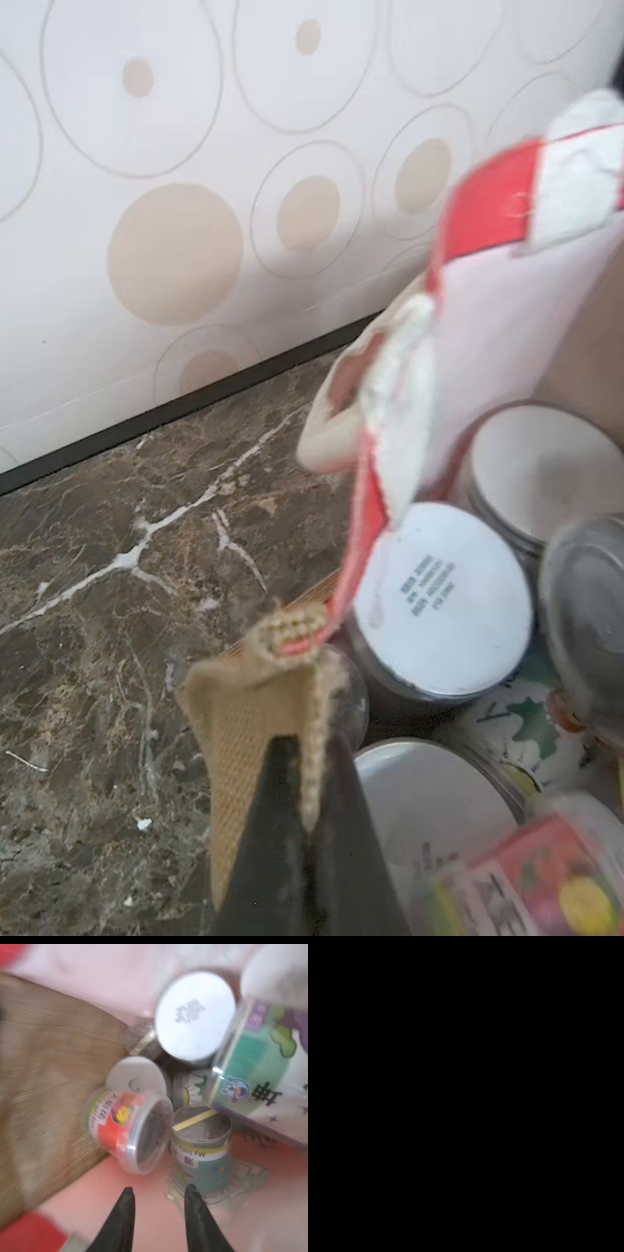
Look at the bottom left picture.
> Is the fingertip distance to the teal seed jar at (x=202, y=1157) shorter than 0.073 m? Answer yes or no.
yes
